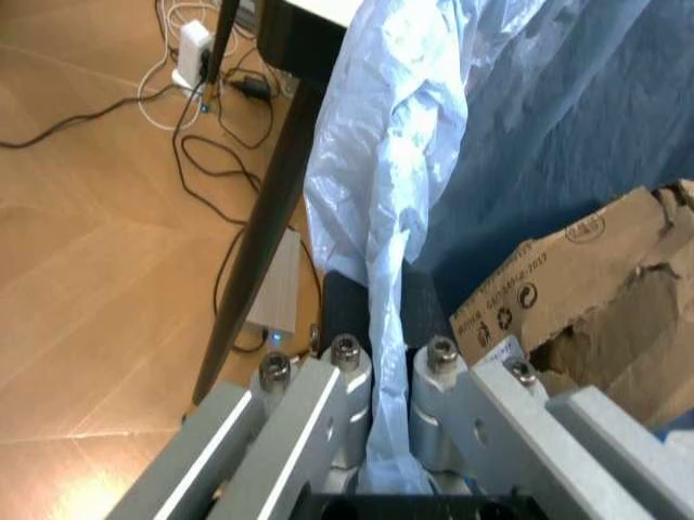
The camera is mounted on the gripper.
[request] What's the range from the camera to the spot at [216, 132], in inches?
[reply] It's 45.2 in away.
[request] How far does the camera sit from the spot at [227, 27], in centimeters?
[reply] Close to 96.4 cm.
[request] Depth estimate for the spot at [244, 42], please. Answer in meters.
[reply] 1.385 m from the camera.
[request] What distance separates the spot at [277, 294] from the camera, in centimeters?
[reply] Its depth is about 95.5 cm.
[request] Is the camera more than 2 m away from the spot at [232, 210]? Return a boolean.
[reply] false
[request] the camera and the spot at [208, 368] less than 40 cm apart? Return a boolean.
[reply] false
